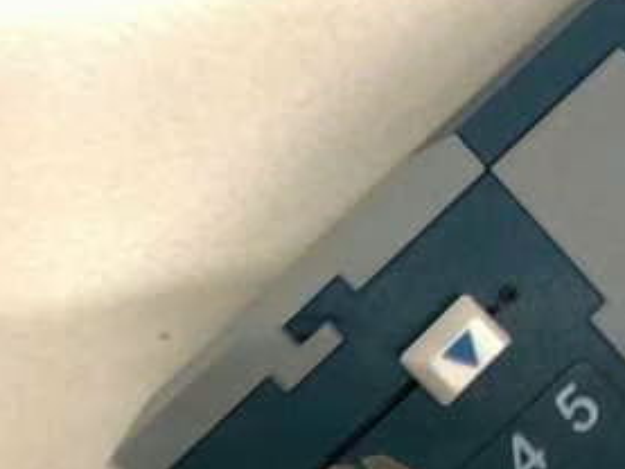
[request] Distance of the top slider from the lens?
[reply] The top slider sits 196 mm from the camera.
